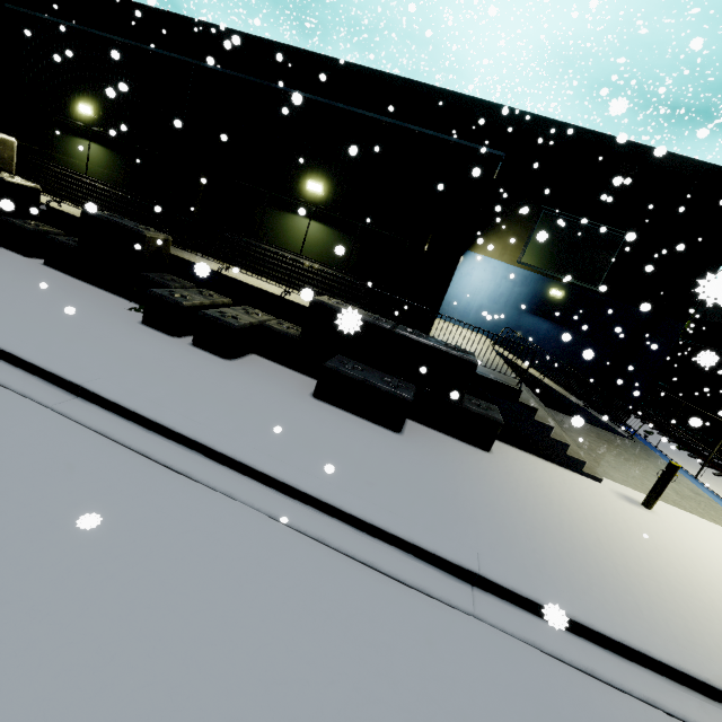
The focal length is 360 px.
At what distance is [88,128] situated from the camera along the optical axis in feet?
38.2

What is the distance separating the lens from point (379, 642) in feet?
11.4

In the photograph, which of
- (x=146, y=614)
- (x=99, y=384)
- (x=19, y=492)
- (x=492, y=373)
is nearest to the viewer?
(x=146, y=614)

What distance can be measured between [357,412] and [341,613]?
4068 millimetres

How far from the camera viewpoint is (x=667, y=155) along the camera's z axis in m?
14.1

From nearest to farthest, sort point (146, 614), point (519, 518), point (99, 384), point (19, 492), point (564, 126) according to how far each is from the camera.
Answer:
point (146, 614)
point (19, 492)
point (99, 384)
point (519, 518)
point (564, 126)

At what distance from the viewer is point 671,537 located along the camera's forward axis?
711 centimetres

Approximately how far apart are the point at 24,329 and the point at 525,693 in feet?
28.4

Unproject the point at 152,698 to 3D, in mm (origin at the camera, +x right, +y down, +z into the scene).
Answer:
(-1463, 2375, 2537)

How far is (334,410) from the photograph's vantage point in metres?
7.35

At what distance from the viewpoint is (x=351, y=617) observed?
11.8 ft

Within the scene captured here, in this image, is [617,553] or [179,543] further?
[617,553]

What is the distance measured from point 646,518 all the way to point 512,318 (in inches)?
450

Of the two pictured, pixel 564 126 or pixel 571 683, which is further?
pixel 564 126

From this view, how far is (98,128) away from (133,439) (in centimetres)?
1202

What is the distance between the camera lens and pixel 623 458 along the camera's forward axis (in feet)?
37.8

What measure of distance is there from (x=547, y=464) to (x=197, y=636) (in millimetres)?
7978

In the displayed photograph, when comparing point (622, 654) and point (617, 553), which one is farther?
point (617, 553)

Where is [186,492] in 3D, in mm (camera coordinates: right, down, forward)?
(-2118, 1597, 4387)

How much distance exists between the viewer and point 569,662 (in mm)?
3906

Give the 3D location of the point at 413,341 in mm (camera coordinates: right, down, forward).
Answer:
(1141, -429, 7852)

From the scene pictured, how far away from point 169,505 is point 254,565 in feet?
4.02

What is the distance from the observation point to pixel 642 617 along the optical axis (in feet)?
15.3
